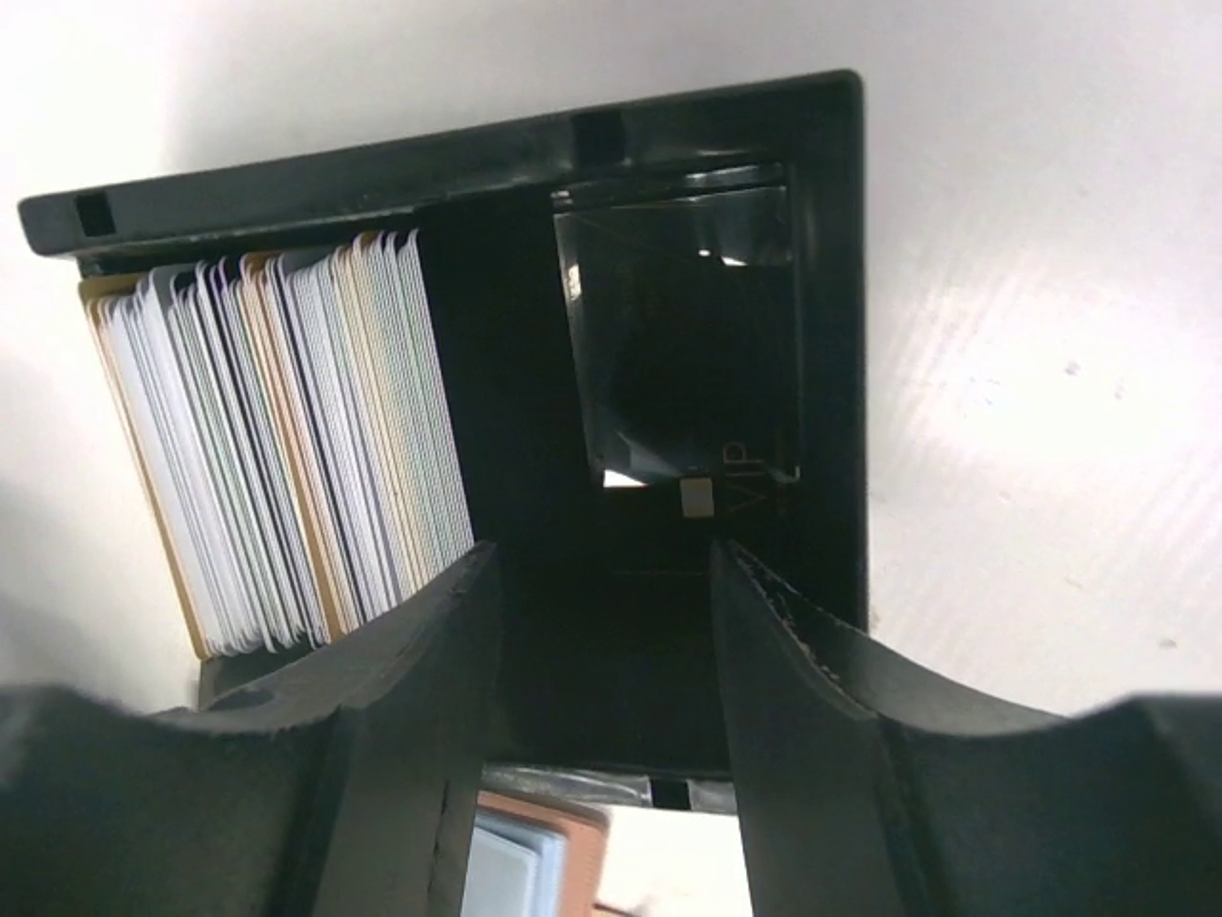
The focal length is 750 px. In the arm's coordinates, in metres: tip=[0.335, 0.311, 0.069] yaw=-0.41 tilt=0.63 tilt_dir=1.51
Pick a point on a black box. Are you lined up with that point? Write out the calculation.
Black box: at (573, 144)
Where the gripper would land if lowered vertically: (629, 520)
Gap right in the image ≈ -0.002 m
Gap up in the image ≈ 0.075 m
Image right, in the arm's axes = (cos(yaw), sin(yaw)) = (cos(-0.41), sin(-0.41)) = (0.917, -0.399)
Image up, in the arm's axes = (-sin(yaw), cos(yaw)) = (0.399, 0.917)
Move = gap right * image right + gap up * image up = -0.002 * (0.917, -0.399) + 0.075 * (0.399, 0.917) = (0.028, 0.070) m
Target = tip + move = (0.335, 0.311) + (0.028, 0.070) = (0.363, 0.381) m
Length of the move = sqrt(0.028^2 + 0.070^2) = 0.075 m
Lined up (within 0.02 m)? 0.075 >= 0.02, so no
